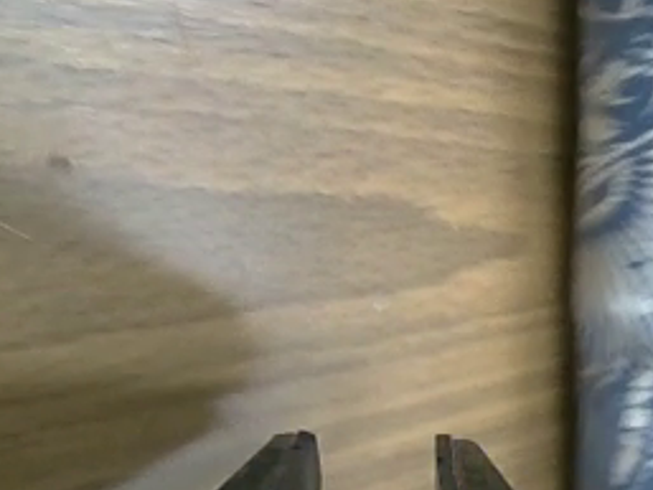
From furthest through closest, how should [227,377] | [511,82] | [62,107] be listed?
1. [511,82]
2. [227,377]
3. [62,107]

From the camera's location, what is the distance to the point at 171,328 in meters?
0.14

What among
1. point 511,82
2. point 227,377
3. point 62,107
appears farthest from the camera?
point 511,82

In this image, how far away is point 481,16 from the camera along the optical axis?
166 mm

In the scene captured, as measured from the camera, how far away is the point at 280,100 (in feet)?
0.48

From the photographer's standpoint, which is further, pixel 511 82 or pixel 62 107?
pixel 511 82

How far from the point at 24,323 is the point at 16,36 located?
3.6 centimetres

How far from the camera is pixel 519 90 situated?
176mm

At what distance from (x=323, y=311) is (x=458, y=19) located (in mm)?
52

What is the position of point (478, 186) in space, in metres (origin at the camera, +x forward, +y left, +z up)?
(0.177, -0.027, 0.010)

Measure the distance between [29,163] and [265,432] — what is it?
6.0cm

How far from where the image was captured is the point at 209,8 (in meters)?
0.14

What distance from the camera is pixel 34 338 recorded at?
0.435ft

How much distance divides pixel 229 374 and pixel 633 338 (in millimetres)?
81

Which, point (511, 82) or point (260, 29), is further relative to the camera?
point (511, 82)

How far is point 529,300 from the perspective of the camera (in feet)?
0.64

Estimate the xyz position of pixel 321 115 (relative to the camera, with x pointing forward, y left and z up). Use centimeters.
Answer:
(15.1, 0.0, 1.9)

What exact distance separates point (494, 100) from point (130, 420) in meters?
0.08

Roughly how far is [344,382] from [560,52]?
0.07 m

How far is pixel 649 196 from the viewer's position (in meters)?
0.17

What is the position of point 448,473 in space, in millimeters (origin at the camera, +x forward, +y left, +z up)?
(121, -15, -28)

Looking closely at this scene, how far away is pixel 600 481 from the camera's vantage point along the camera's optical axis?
205mm

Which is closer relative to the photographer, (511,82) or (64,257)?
(64,257)
